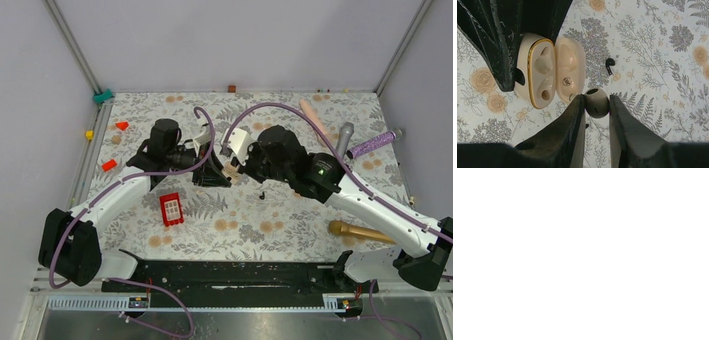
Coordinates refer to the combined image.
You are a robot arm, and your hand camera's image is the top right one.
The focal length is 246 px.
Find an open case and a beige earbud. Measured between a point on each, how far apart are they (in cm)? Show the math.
Open case: at (539, 73), depth ≈ 16.4 cm
Beige earbud: at (597, 102), depth ≈ 14.2 cm
Difference across the image ≈ 4.2 cm
Depth difference = 16.4 − 14.2 = 2.2 cm
Distance = √(difference across the image² + depth difference²) = √(4.2² + 2.2²) = 4.7 cm
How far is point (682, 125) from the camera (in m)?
0.496
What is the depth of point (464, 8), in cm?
15.6
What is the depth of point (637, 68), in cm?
47.6
